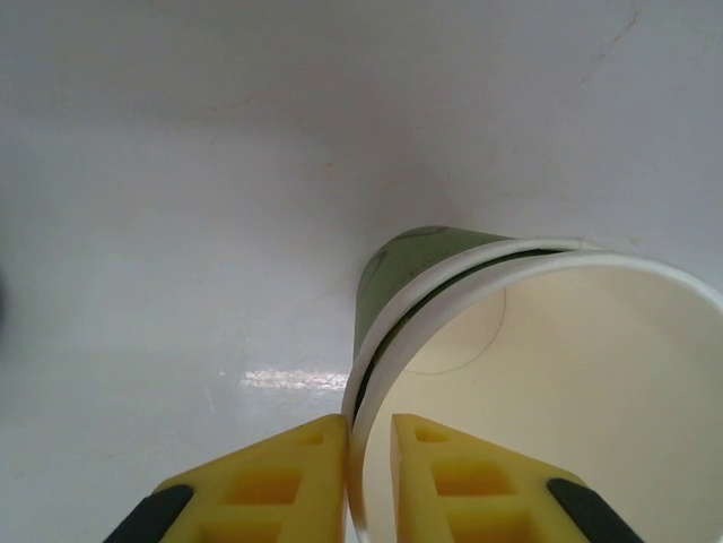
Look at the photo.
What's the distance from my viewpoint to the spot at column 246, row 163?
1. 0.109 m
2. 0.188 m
2
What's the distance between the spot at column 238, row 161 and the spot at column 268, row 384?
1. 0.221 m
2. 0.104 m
2
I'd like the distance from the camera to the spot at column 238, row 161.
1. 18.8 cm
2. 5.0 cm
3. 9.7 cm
1
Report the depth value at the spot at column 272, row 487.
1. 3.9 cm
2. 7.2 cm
2
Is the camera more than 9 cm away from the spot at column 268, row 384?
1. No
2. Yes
2
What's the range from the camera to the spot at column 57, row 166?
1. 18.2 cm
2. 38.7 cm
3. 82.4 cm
1
